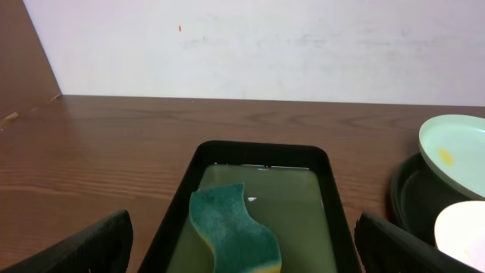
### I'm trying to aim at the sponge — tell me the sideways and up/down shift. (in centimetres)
0.2 cm to the left and 12.5 cm down.

